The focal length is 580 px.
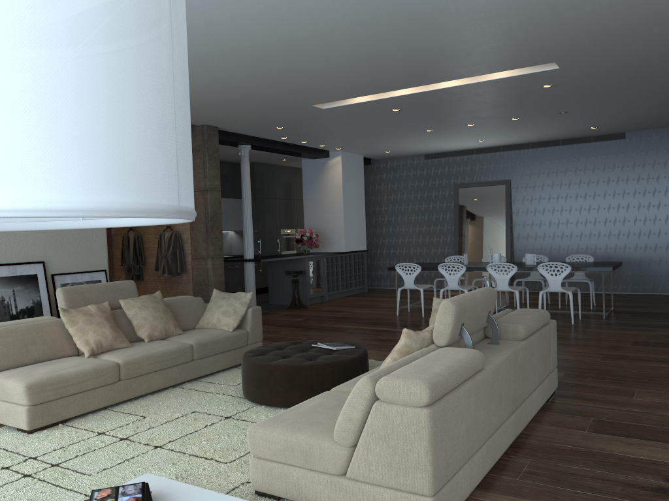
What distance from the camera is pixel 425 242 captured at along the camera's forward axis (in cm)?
1288

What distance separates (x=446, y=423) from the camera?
2525 millimetres

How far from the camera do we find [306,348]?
16.2 feet

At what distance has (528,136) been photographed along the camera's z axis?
426 inches

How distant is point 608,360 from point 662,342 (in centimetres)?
121

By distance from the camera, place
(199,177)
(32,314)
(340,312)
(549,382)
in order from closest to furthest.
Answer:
1. (549,382)
2. (32,314)
3. (199,177)
4. (340,312)

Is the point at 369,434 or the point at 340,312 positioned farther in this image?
the point at 340,312

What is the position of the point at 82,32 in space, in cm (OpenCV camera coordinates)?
(-28, -25, 65)

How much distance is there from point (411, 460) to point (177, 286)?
7.27 meters

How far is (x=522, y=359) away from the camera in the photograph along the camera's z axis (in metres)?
3.63

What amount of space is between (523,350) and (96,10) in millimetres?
3460

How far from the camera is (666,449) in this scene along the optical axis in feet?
11.0

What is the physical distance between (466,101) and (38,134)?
24.7 feet

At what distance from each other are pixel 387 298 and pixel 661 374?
6662 millimetres

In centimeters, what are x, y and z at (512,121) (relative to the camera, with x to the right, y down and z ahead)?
(281, -205, 915)

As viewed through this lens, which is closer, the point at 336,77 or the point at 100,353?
the point at 100,353

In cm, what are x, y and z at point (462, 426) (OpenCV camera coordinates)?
(60, 82, 270)

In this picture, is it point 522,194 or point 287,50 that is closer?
point 287,50

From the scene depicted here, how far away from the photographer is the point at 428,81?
6536 mm

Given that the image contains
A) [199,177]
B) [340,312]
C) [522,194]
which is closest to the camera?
[199,177]

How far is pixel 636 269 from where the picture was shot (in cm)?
1070

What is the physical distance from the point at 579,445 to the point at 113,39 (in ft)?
11.7

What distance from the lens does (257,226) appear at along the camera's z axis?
13.1 metres
